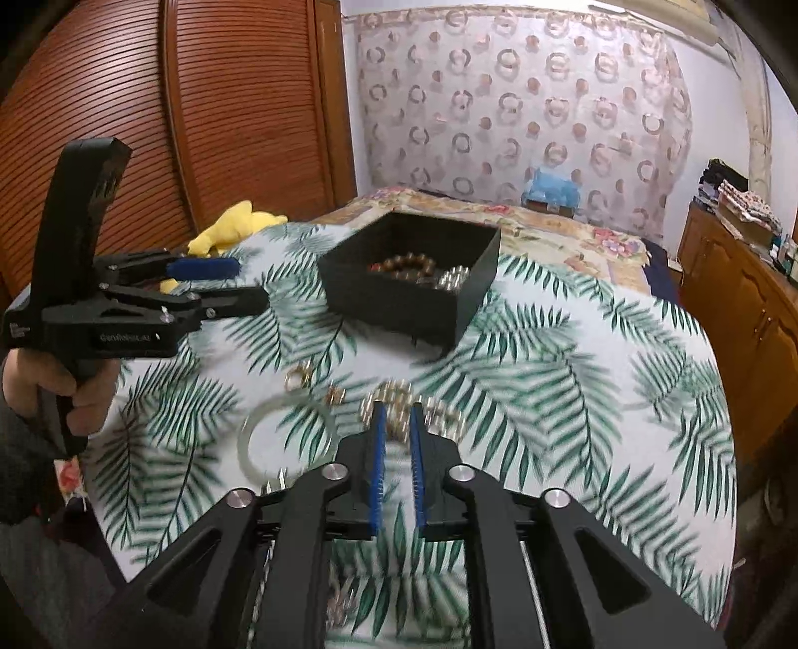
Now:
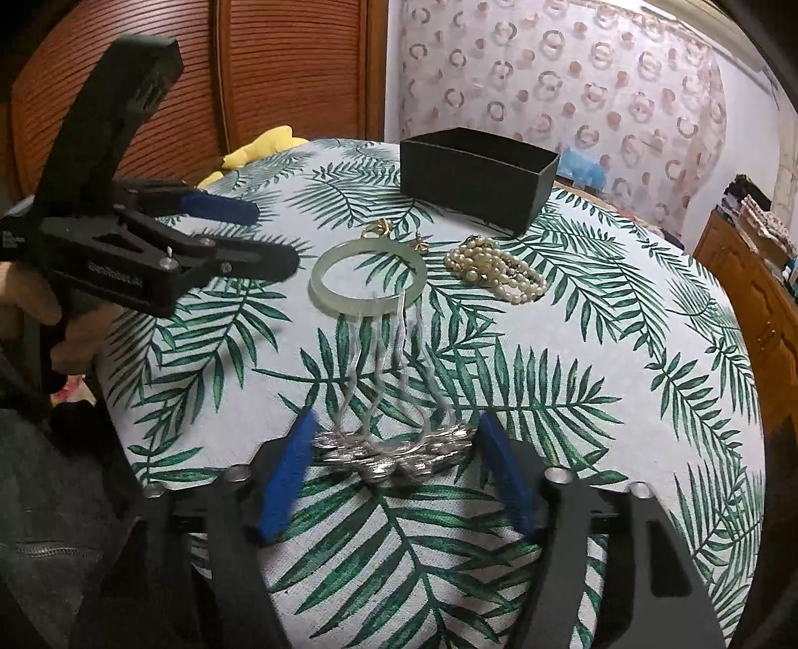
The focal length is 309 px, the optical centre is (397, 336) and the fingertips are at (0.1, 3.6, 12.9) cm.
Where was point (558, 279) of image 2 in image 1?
[484, 411]
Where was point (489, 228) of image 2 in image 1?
[415, 349]
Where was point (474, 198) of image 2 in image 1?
[396, 319]
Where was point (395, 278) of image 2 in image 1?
[311, 439]
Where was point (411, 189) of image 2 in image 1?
[337, 309]
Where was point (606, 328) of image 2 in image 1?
[533, 467]
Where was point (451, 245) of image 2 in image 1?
[368, 389]
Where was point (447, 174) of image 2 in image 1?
[365, 296]
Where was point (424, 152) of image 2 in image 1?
[341, 274]
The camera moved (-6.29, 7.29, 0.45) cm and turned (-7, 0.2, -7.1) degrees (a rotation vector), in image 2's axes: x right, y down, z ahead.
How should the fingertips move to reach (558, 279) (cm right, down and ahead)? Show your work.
Same point in image 1: (484, 411)
Lens distortion: too large to triangulate
Estimated depth ≈ 19.5 cm
Right of the camera ≈ 11.4 cm
Down from the camera ≈ -4.1 cm
Offset = (right, down, depth) − fingertips = (11.4, -4.1, 19.5) − (0.1, 3.6, 12.9) = (11.3, -7.7, 6.6) cm
Between the fingers? no
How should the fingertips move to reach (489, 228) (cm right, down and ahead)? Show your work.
Same point in image 1: (415, 349)
Lens distortion: too large to triangulate
Estimated depth ≈ 23.9 cm
Right of the camera ≈ 7.7 cm
Down from the camera ≈ -9.1 cm
Offset = (right, down, depth) − fingertips = (7.7, -9.1, 23.9) − (0.1, 3.6, 12.9) = (7.6, -12.7, 11.0) cm
Between the fingers? no
